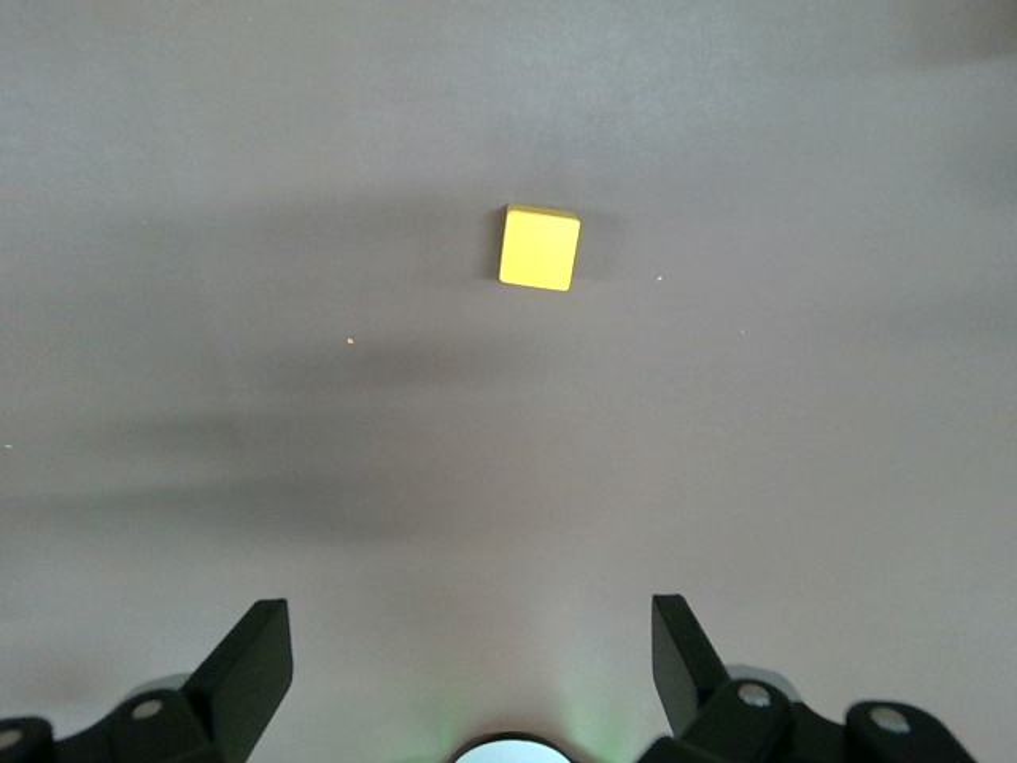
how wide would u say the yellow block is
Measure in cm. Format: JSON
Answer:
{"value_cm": 4.9}
